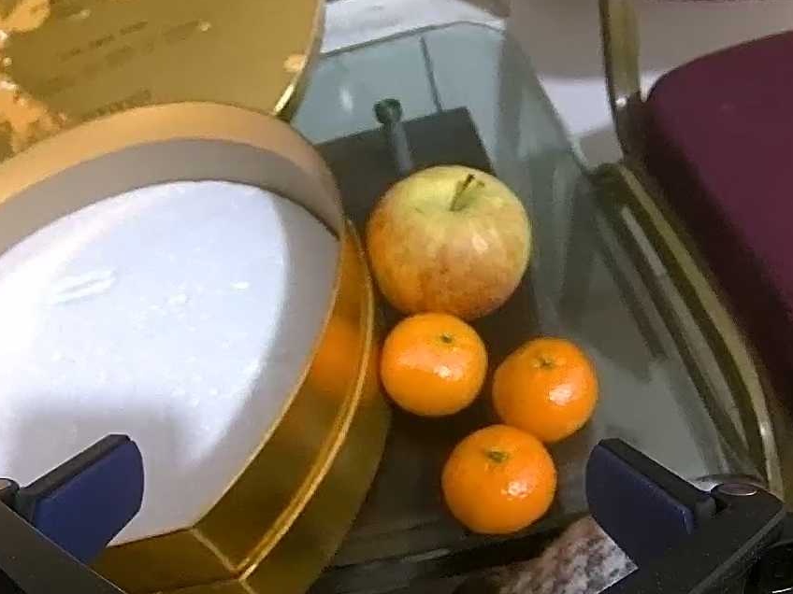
(1) Mirror this picture across its horizontal midline: is the white foam insert now left or right of centre?
Solution: Left.
(2) Sweeping the white foam insert away from the apple means moving it which way in the image, left or right?
Solution: Left.
(3) If the large round gold-foil gift box near (243, 563) were pushed directly away from the centre of the photo, which way would it move in the image, left or right?
Solution: Left.
